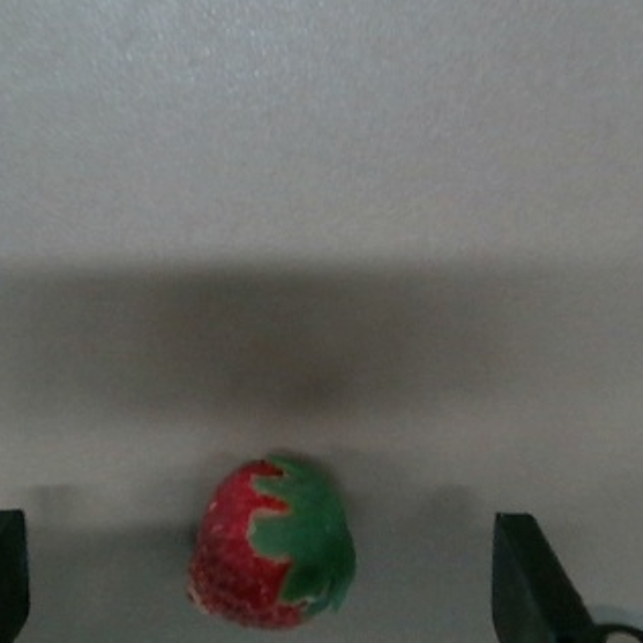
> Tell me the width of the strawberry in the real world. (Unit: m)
Probably around 0.030 m.
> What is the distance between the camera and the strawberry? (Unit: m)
The strawberry sits about 0.143 m away.
